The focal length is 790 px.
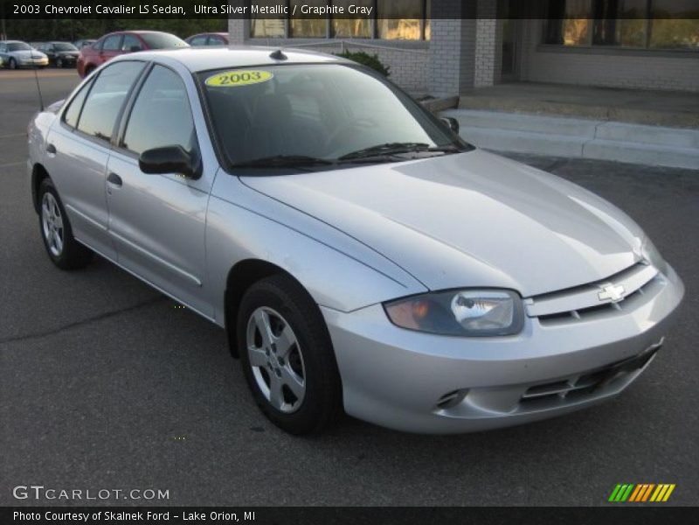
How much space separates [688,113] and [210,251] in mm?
8681

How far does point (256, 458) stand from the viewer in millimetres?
3287

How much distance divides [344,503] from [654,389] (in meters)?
1.75

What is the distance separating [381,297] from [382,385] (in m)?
0.33

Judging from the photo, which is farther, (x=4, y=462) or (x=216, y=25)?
(x=216, y=25)

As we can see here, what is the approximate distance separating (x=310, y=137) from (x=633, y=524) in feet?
7.82

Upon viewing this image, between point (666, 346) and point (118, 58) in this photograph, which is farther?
point (118, 58)

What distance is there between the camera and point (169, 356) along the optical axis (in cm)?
432

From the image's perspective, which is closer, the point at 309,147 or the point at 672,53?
the point at 309,147

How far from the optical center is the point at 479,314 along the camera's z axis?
2.94 metres

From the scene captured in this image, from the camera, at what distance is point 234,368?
163 inches

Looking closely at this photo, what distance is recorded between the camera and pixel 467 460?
327cm

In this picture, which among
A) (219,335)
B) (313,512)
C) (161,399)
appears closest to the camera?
(313,512)

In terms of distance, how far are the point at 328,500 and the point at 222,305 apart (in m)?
1.16

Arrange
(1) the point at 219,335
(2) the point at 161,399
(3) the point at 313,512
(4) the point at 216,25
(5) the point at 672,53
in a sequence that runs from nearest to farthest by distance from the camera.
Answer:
1. (3) the point at 313,512
2. (2) the point at 161,399
3. (1) the point at 219,335
4. (5) the point at 672,53
5. (4) the point at 216,25

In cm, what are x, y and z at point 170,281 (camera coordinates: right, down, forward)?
(-95, 10, 422)

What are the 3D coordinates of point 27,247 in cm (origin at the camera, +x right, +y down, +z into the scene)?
(-263, -12, 645)

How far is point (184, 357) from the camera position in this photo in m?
4.30

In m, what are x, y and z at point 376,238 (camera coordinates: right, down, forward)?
(0.11, -0.10, 3.16)

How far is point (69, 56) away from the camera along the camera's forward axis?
39.4 metres

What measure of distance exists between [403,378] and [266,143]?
1652 millimetres

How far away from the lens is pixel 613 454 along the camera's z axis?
3.29 m

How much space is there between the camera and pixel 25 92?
75.1 ft
